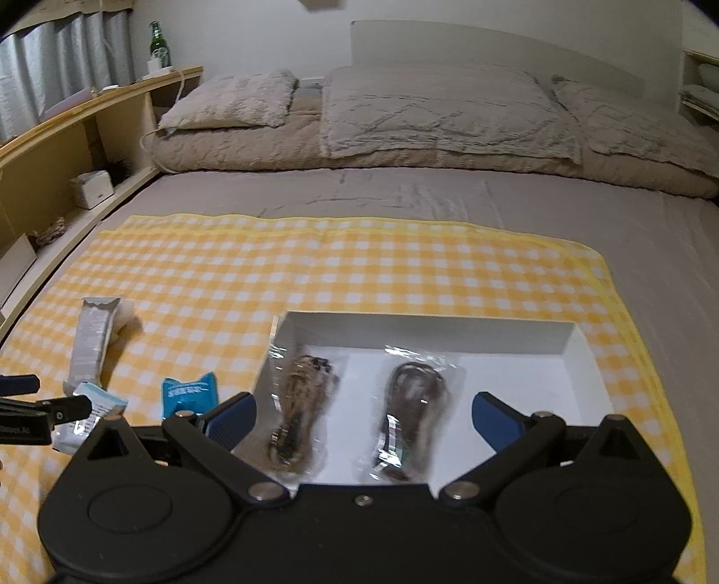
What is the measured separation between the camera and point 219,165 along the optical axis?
77.2 cm

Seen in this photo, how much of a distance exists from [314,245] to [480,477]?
1.601 feet

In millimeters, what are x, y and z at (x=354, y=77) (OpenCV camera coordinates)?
(-37, -683, 799)

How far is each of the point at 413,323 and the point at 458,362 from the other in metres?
0.065

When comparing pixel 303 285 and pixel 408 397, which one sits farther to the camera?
pixel 303 285

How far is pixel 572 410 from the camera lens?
0.938 ft

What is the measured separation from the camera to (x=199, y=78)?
2.958 ft

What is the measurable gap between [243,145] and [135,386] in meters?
0.681

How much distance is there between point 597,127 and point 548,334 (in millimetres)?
825

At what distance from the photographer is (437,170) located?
2.445 feet

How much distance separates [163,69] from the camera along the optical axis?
2.376 ft

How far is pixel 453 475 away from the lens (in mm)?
253

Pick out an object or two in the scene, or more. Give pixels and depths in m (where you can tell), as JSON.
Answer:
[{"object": "green bottle", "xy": [158, 45]}, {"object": "white box", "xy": [589, 373], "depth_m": 0.276}, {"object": "grey bed", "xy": [405, 193], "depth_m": 0.645}]

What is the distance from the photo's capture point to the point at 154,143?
2.456ft

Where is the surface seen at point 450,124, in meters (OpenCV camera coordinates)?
(0.209, -0.469, 0.726)

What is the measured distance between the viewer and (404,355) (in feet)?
1.150

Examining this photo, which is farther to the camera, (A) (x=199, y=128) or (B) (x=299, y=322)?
(A) (x=199, y=128)

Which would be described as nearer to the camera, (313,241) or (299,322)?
(299,322)
